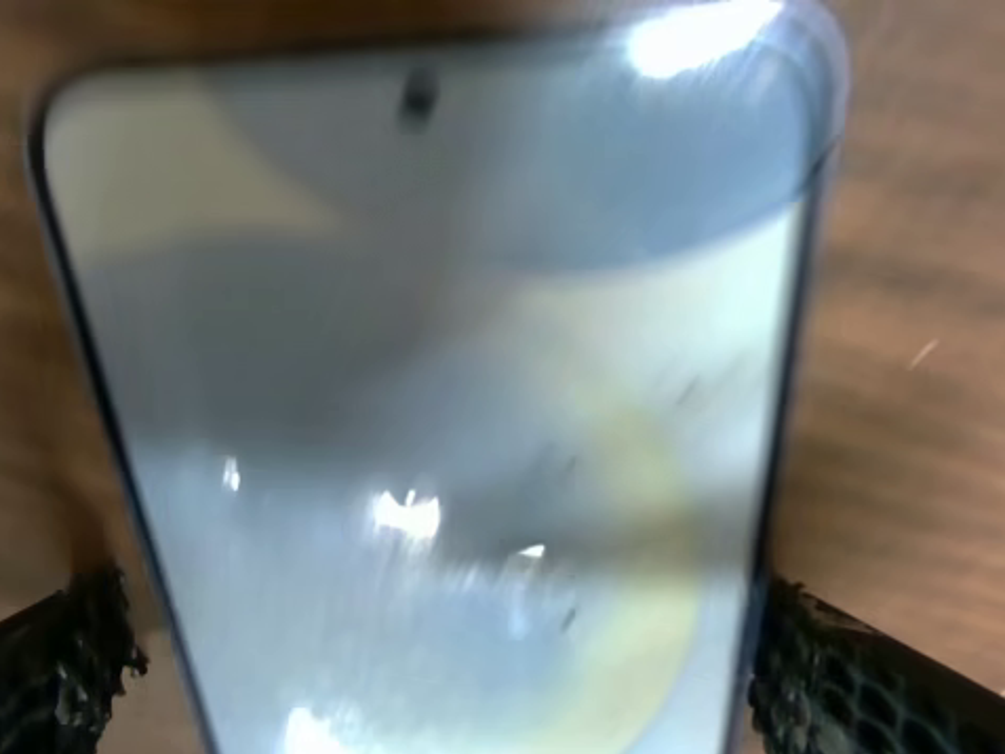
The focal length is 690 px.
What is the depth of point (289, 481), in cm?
8.6
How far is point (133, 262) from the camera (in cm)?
7.5
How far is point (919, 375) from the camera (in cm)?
8.3
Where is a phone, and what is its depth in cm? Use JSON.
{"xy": [441, 359], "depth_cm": 7.9}
